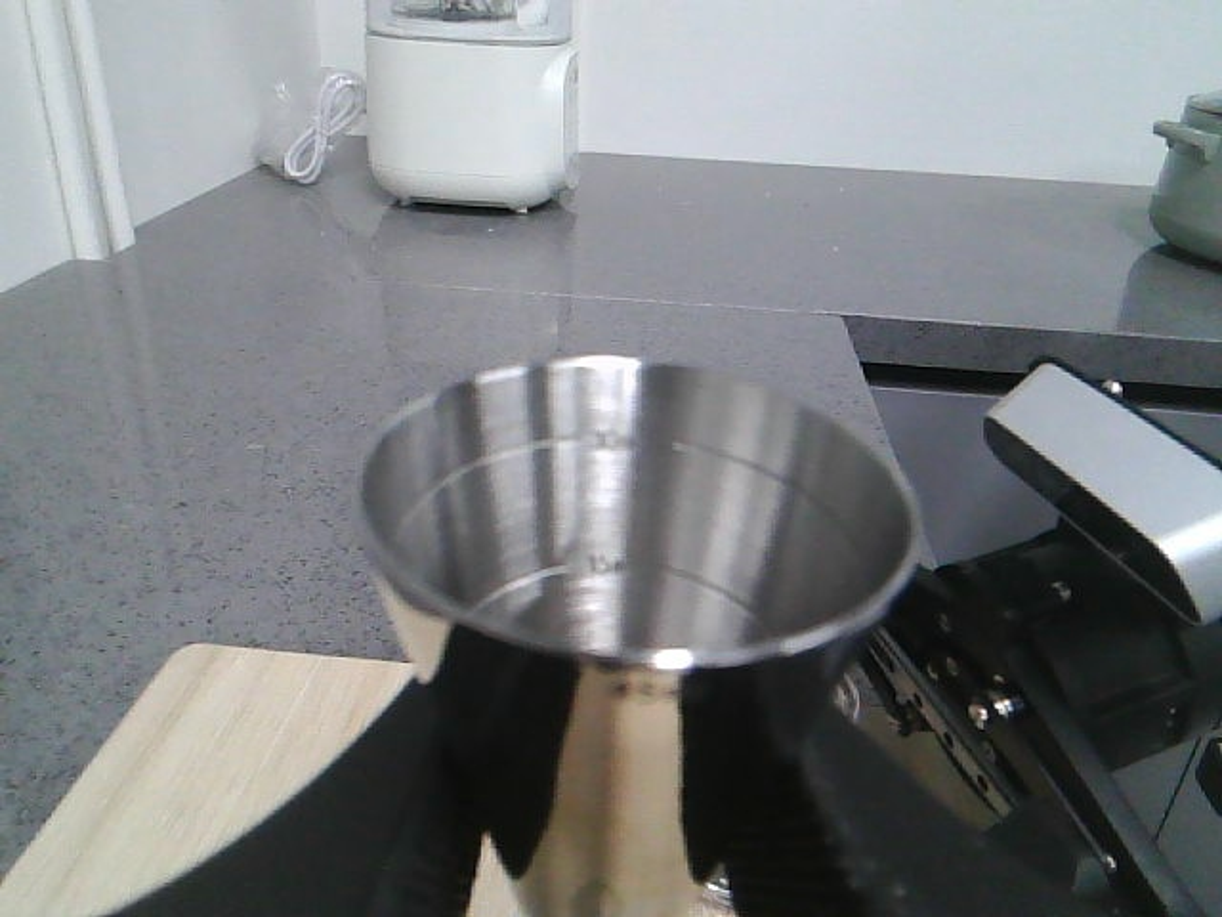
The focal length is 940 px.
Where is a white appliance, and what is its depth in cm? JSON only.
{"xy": [472, 77], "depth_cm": 83.2}
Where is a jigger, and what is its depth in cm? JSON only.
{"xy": [638, 562], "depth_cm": 11.8}
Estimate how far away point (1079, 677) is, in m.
0.24
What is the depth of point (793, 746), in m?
0.08
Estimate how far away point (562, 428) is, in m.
0.11
